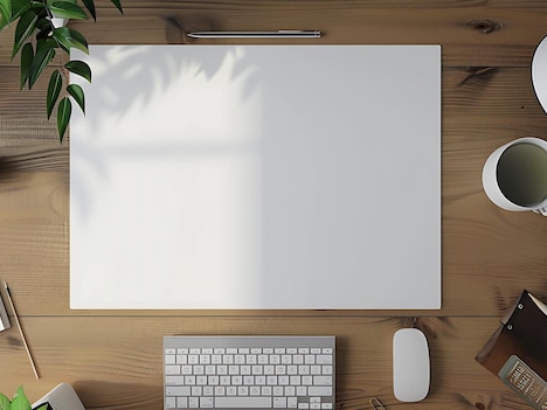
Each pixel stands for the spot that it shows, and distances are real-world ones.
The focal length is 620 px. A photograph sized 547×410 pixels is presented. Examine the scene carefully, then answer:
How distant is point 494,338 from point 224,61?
60 cm

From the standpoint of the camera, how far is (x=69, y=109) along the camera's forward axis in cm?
84

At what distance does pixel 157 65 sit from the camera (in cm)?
96

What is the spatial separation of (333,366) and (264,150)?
0.35 meters

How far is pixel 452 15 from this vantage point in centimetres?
98

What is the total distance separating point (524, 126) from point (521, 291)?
0.86ft

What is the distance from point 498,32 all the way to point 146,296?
27.3 inches

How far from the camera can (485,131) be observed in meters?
0.98

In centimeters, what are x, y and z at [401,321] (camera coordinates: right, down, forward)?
(20, 19, 98)

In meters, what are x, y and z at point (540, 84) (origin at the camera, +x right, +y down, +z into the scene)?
(0.34, -0.15, 0.79)

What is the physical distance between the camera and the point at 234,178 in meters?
0.96

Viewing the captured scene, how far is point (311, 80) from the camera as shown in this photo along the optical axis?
965mm

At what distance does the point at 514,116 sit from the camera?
0.99m

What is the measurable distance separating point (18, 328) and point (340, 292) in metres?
0.52

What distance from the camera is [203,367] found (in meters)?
0.97

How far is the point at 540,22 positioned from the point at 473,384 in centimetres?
58

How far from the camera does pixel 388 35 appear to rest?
975mm

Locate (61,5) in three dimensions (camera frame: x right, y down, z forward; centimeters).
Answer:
(-27, -25, 77)
